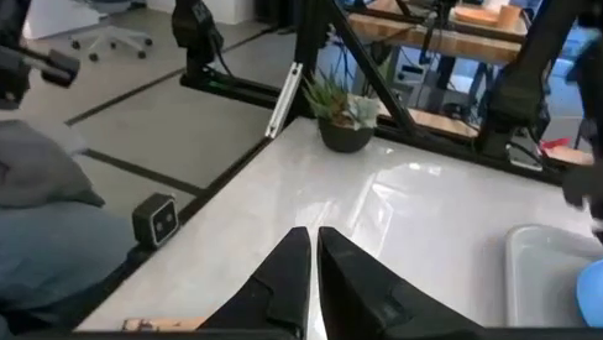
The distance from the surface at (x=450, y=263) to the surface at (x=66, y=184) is 62.0cm.
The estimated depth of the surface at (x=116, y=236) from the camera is 67.0cm.
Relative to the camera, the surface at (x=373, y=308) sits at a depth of 6.4cm.
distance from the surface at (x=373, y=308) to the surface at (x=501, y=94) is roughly 66.5cm
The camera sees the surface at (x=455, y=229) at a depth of 54.7cm.
